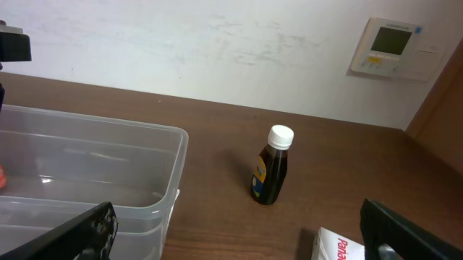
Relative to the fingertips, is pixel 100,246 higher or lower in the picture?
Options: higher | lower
lower
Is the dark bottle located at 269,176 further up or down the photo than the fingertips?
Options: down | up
up
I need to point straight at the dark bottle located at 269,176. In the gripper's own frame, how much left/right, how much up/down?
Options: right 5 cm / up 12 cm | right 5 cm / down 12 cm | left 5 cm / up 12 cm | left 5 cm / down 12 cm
right 5 cm / down 12 cm
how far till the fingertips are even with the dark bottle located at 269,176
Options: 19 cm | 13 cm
19 cm
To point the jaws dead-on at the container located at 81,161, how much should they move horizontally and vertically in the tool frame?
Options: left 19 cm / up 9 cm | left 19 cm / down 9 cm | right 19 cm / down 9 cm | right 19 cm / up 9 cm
left 19 cm / down 9 cm
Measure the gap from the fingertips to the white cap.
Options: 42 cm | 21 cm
21 cm
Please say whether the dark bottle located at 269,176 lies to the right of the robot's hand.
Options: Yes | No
Yes
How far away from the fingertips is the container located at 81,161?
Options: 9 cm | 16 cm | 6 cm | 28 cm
28 cm
